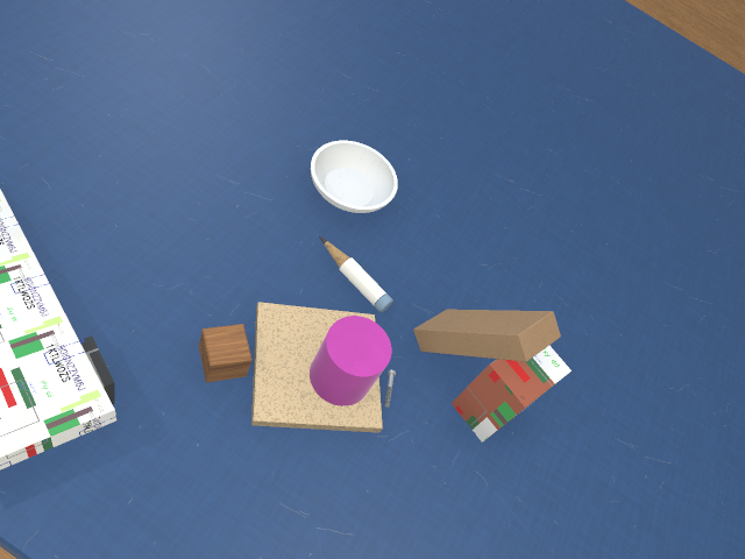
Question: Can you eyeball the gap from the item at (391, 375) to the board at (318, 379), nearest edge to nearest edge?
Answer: ~0.5 cm.

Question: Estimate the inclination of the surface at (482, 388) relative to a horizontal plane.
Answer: ~90 degrees.

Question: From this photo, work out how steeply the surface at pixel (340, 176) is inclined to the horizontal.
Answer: ~0 degrees.

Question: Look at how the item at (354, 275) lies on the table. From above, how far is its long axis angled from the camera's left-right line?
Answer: ~45 degrees.

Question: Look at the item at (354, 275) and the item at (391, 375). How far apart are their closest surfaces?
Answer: ~5.4 cm.

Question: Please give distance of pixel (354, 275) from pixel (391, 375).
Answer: ~9.3 cm.

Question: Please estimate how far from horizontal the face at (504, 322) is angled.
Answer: ~56 degrees.

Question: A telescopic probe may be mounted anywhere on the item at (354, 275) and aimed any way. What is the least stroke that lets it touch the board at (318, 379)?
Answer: ~0.8 cm.

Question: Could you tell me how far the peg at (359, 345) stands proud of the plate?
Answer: ~5.3 cm.

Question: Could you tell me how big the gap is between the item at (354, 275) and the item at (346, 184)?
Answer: ~3.3 cm.

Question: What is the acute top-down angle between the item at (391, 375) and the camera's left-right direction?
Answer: ~81 degrees.

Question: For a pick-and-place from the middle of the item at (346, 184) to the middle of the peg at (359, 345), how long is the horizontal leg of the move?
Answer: ~20.1 cm.

